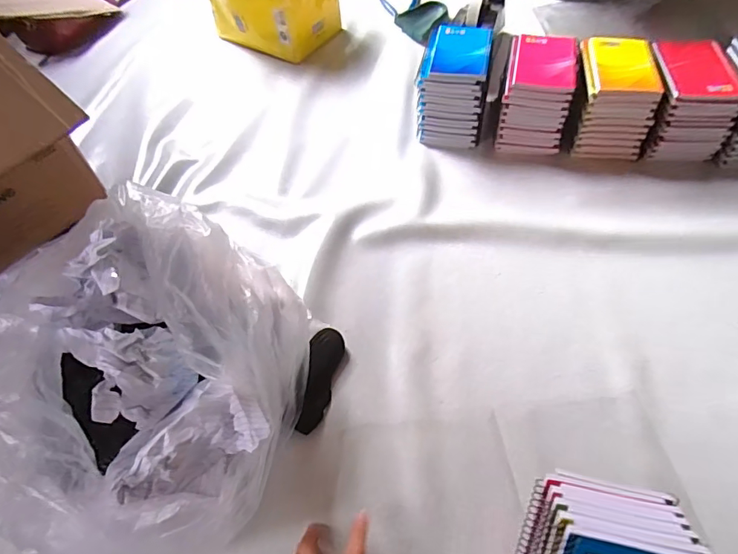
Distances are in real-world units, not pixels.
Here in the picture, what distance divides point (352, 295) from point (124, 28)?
33.47 inches

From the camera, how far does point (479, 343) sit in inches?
22.16

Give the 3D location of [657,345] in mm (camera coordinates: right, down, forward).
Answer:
(324, 77, 548)

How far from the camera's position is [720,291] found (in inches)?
23.14

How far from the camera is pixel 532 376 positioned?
53.4cm

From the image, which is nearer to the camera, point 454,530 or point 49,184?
point 454,530

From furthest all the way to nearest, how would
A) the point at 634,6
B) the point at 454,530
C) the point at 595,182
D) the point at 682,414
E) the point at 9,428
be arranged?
the point at 634,6 > the point at 595,182 > the point at 682,414 > the point at 454,530 > the point at 9,428

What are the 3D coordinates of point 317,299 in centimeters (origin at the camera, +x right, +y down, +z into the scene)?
(-6.7, 2.8, 60.4)

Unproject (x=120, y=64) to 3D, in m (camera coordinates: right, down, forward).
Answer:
(-0.495, -0.423, 0.941)

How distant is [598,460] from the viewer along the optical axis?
18.76 inches

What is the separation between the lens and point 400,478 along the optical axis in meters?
0.47

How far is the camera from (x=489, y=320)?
1.904ft

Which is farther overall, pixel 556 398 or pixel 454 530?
pixel 556 398

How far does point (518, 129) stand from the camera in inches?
27.96

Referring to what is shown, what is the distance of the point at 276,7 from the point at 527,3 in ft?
1.66

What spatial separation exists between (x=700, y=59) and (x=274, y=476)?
0.78 metres

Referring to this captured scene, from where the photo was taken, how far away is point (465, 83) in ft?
2.26

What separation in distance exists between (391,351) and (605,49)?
531mm

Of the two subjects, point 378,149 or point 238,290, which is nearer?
point 238,290

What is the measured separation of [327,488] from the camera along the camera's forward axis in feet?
1.54

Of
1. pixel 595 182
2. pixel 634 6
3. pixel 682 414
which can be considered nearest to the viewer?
pixel 682 414

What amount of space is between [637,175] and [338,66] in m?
0.54

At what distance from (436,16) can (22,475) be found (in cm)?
94.9
